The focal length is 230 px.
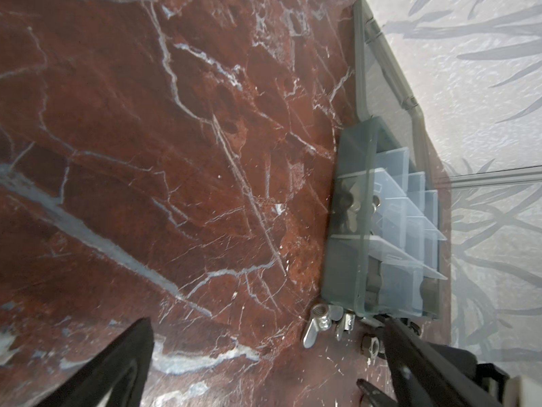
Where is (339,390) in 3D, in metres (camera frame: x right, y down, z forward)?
(0.078, 0.197, 0.259)

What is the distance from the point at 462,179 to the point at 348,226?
781 millimetres

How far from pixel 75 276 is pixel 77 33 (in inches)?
4.60

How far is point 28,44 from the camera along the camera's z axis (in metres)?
0.106

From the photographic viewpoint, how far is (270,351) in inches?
7.62

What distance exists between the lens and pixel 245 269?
0.595ft

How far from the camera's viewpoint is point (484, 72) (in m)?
0.461

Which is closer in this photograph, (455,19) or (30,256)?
(30,256)

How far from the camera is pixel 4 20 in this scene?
3.98 inches

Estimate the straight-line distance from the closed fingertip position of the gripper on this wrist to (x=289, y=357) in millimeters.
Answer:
141

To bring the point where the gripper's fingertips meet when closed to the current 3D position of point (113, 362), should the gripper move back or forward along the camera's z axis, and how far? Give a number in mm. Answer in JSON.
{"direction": "back", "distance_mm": 22}

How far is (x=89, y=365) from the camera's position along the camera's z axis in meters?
0.069

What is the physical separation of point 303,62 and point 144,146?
0.193 metres

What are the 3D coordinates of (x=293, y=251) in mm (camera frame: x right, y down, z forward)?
(21, 43, 220)

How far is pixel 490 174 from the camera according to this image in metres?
0.724

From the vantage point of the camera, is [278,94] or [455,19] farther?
[455,19]

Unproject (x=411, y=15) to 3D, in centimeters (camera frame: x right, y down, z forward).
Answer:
(24.5, -30.8, 39.9)

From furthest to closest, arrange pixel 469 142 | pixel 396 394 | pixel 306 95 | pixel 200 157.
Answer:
pixel 469 142 > pixel 306 95 > pixel 200 157 > pixel 396 394

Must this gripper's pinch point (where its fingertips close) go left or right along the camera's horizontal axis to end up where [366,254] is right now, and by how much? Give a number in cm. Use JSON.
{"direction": "right", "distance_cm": 9.1}

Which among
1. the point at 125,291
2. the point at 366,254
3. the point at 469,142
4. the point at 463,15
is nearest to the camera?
the point at 125,291

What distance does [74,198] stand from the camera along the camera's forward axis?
0.114m

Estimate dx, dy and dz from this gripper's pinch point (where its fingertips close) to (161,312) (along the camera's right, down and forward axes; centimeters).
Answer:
(-6.5, 1.1, 4.4)

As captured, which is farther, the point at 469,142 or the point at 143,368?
the point at 469,142

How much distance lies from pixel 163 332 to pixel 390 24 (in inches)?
21.72

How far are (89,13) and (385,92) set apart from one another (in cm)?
41.7

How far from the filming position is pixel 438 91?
1.695 ft

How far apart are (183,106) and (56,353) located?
0.464ft
